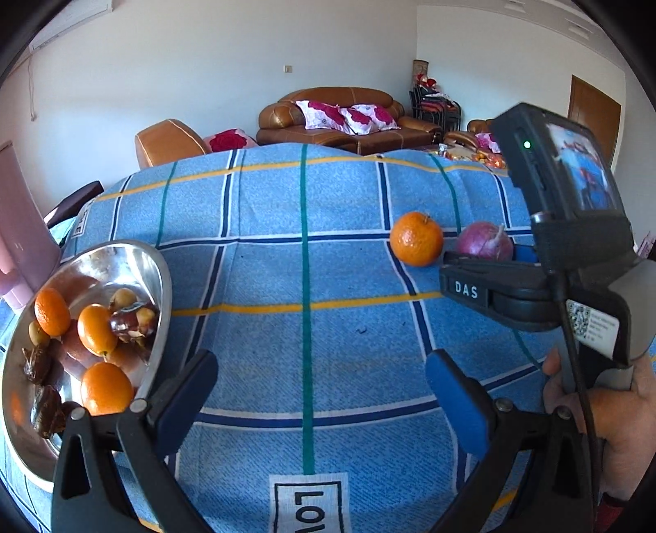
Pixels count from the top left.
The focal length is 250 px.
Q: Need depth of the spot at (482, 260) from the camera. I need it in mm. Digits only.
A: 131
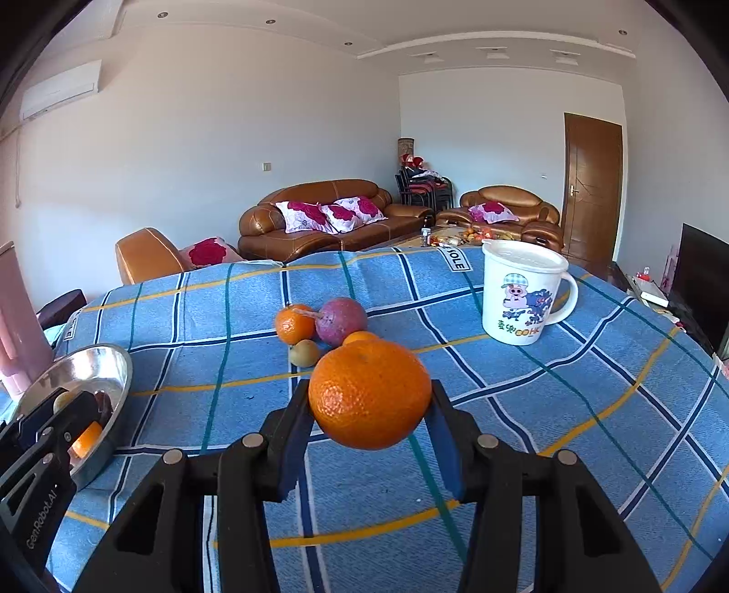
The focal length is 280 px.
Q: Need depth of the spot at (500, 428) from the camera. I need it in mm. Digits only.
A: 181
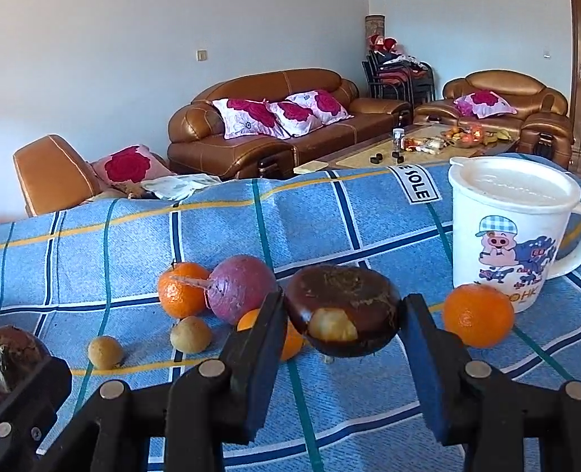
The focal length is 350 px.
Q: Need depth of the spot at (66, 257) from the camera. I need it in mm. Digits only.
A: 297
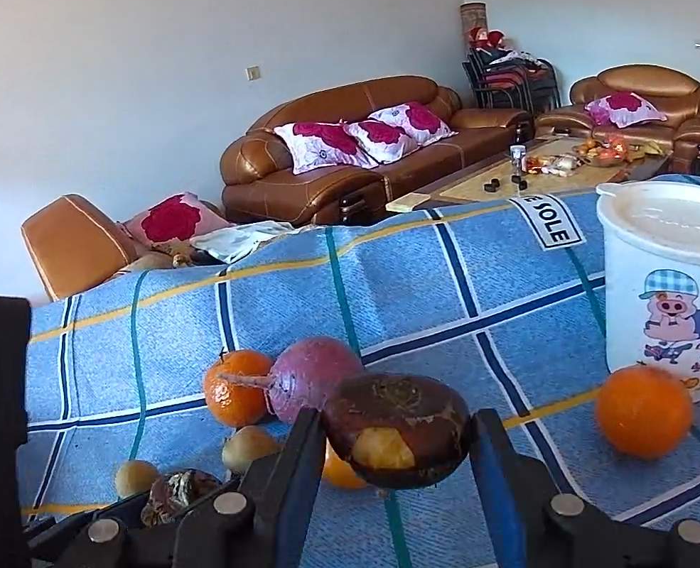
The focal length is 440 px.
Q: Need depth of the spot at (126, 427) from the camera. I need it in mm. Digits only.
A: 263
